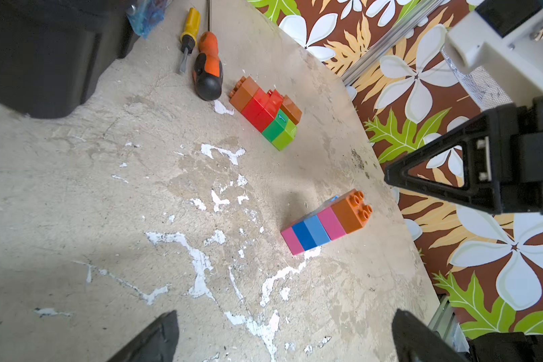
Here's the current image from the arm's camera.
Quick check: fingertips to the orange brick @ column 352, row 211, along the approach axis, how far?
1. 0.386 m
2. 0.220 m
3. 0.126 m
3
For alignment with the orange brick @ column 352, row 211, what lateral step should the arm take?
1. right 0.061 m
2. left 0.061 m
1
To get my fingers lined up with the pink brick @ column 327, row 217, which way and how far do I move sideways?
1. right 0.041 m
2. left 0.041 m
1
The pink brick @ column 327, row 217: still ahead of the fingertips after they advance 0.1 m in the direction they face?
1. No
2. Yes
2
Aligning with the screwdriver @ column 191, row 28. Lateral correction? Vertical correction?
1. right 0.122 m, down 0.137 m
2. left 0.122 m, down 0.137 m
3. left 0.122 m, up 0.137 m
4. right 0.122 m, up 0.137 m
3
Would moving the gripper 0.15 m in its pointing direction leave it still before the screwdriver @ column 191, row 28?
1. No
2. Yes
2
